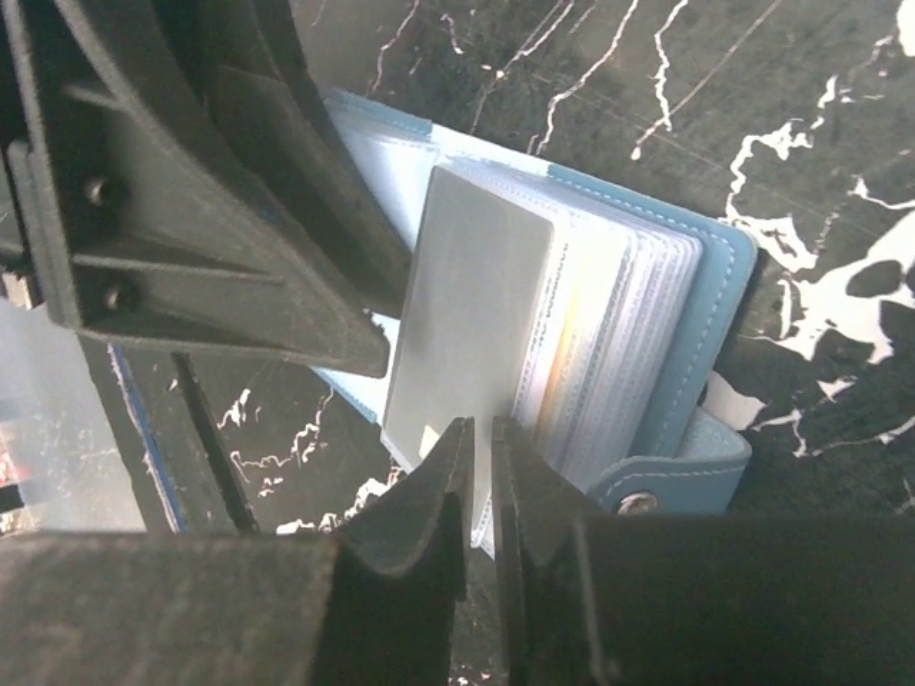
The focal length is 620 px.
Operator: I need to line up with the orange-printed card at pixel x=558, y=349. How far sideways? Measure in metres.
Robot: 0.017 m right
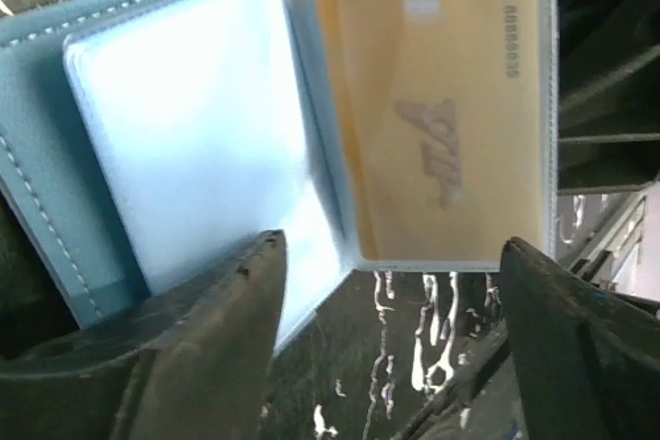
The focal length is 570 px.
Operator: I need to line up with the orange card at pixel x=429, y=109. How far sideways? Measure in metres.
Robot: 0.010 m right
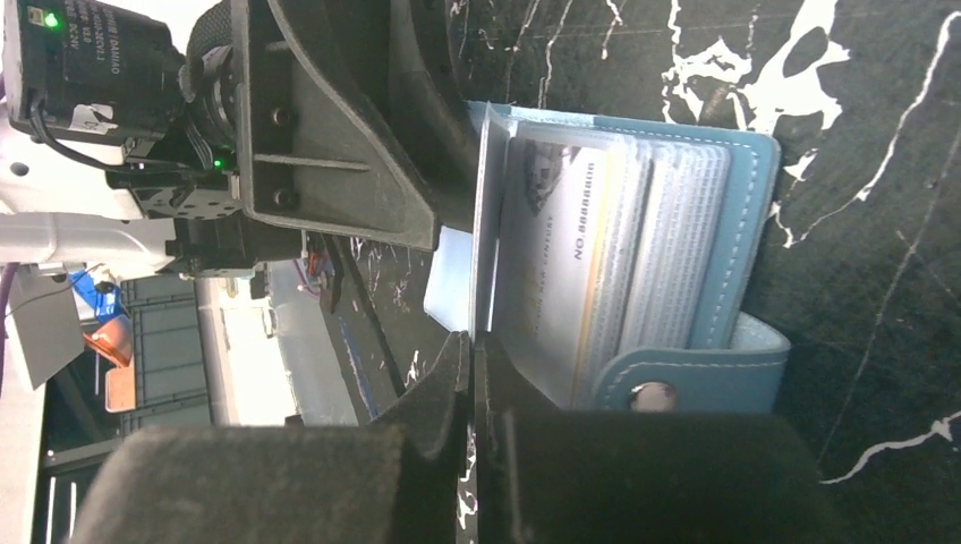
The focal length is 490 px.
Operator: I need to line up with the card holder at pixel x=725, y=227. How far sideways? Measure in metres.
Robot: 0.057 m right
